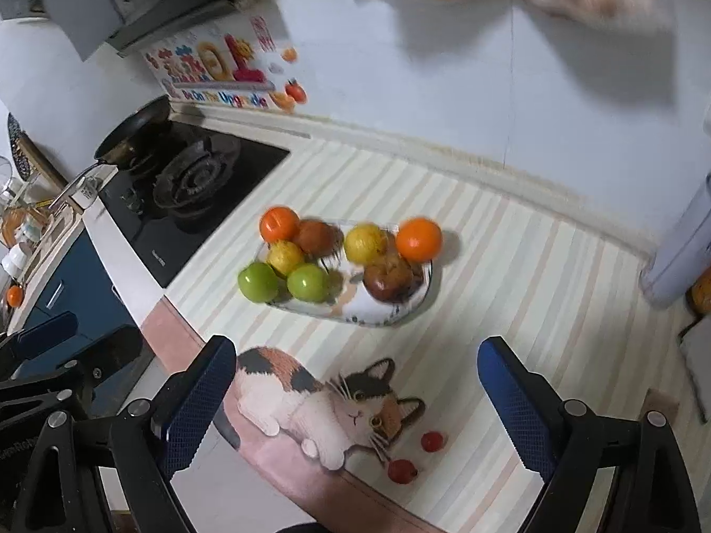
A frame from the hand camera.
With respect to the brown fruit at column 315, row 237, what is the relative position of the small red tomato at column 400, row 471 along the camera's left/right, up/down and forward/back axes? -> Right 4.2 inches, down 10.4 inches and back 6.8 inches
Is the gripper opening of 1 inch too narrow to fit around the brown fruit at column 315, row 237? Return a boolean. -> True
